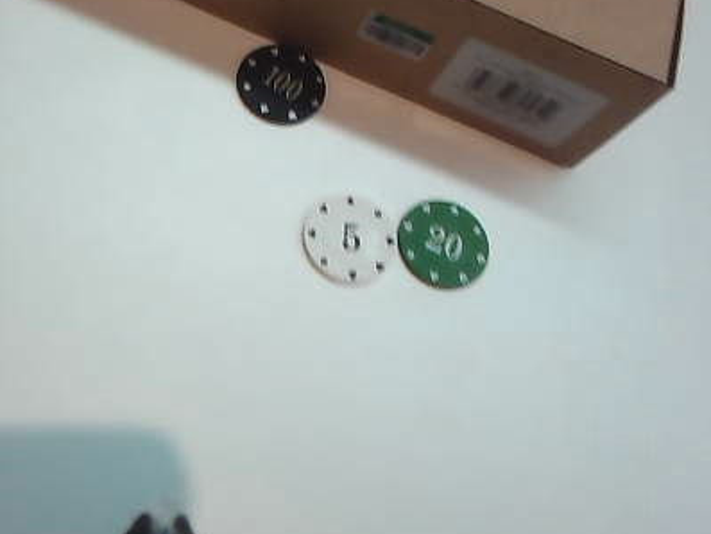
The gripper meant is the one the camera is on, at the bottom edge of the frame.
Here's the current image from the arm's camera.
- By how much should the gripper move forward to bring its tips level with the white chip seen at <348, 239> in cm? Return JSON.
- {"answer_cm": 20.7}
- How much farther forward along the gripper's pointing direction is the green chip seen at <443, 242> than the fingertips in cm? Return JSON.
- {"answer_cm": 21.3}
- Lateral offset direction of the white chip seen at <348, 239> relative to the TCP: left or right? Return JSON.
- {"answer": "right"}
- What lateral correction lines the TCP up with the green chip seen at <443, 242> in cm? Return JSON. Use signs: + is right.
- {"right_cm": 8.8}
